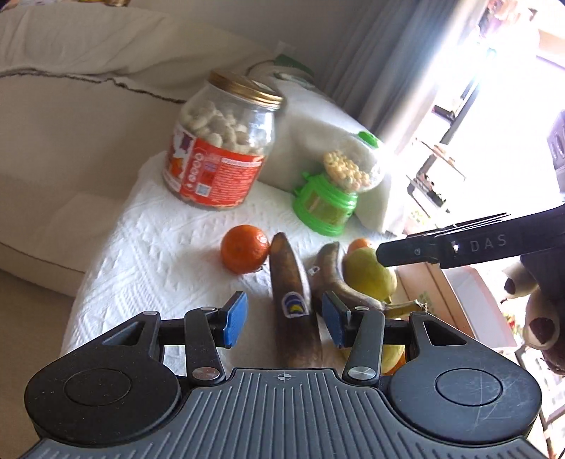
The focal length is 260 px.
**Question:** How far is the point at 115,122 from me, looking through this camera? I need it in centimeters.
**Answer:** 46 cm

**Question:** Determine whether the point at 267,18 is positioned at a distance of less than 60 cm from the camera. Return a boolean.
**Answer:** False

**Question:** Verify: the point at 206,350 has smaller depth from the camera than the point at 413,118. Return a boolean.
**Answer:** True

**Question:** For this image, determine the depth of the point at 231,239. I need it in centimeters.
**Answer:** 23 cm

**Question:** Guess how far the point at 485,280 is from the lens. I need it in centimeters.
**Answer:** 40 cm

